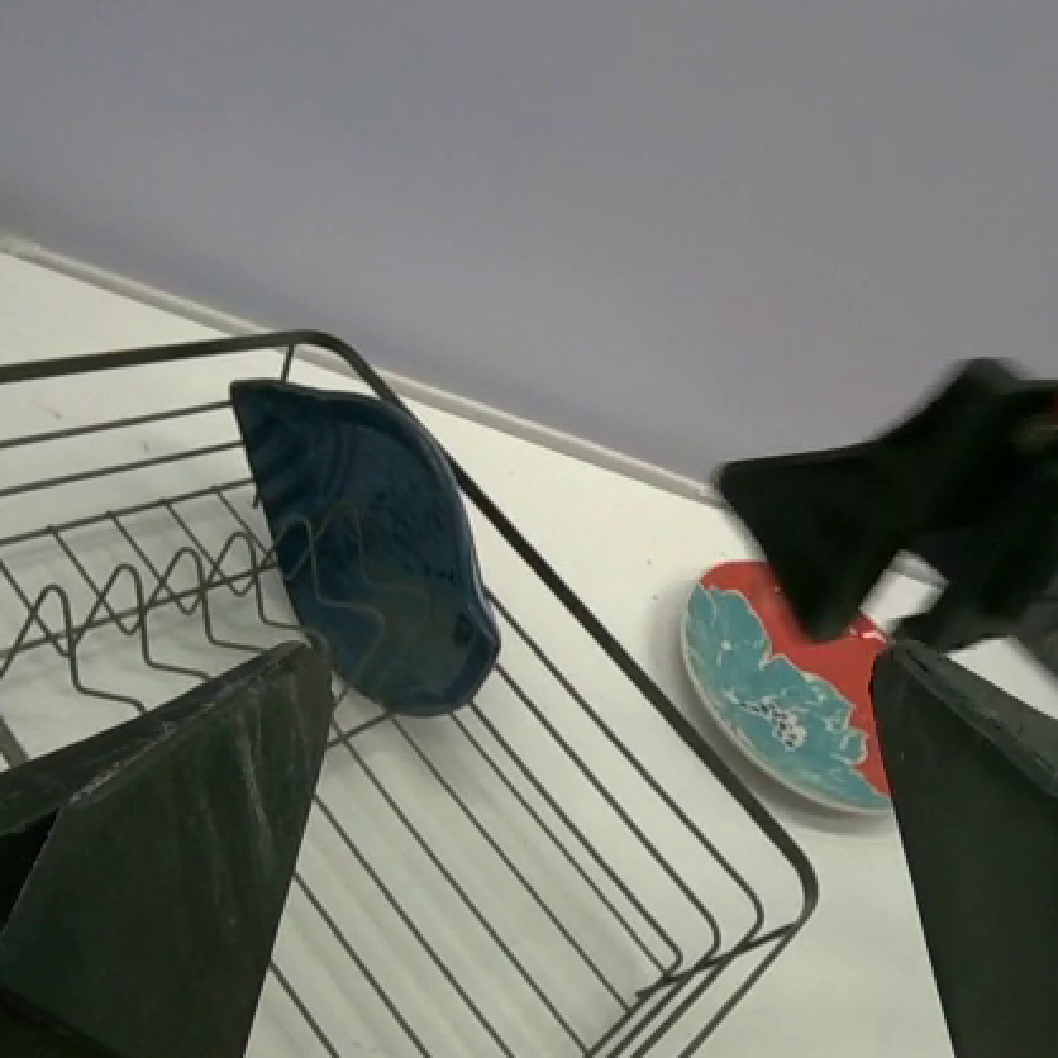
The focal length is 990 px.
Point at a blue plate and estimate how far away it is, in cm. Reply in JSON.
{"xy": [355, 482], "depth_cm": 49.5}
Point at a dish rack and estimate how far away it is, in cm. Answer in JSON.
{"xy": [540, 894], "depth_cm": 49.9}
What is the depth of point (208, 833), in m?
0.108
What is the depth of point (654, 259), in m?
0.706
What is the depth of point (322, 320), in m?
0.723
